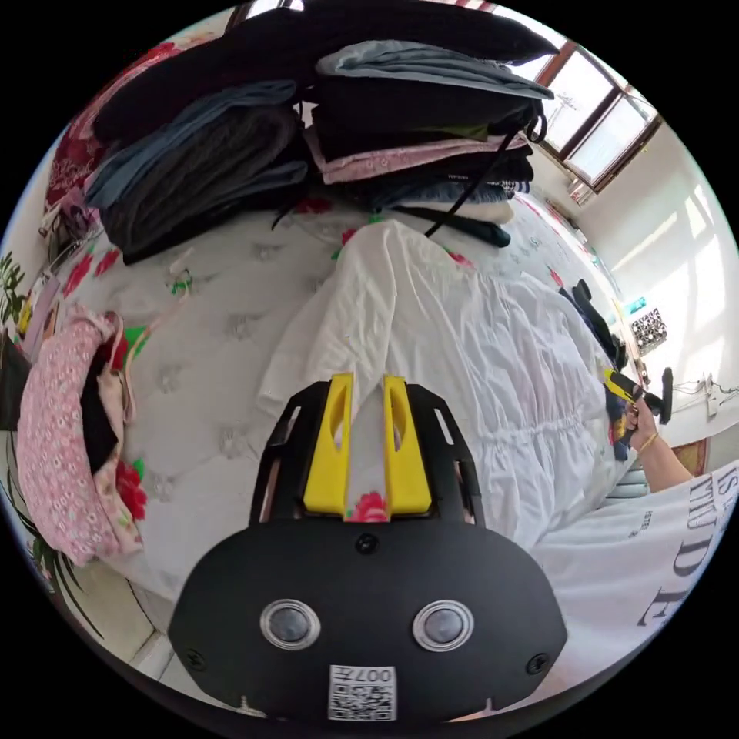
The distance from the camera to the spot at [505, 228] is 732 millimetres.
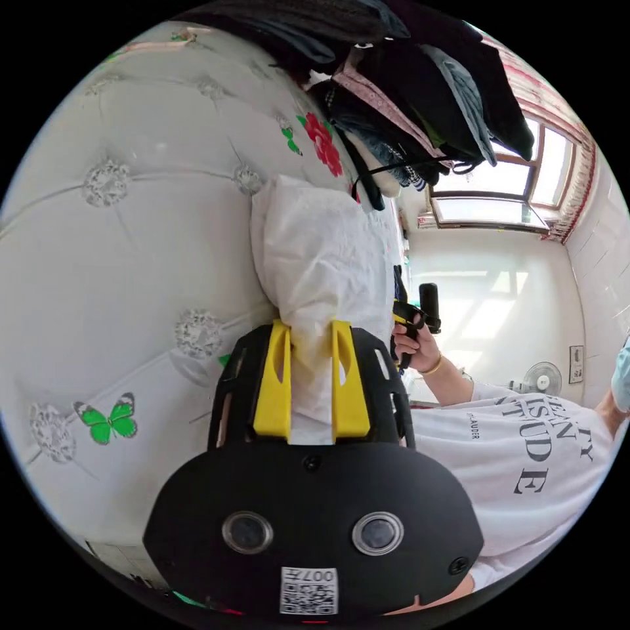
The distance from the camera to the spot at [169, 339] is 122 millimetres.
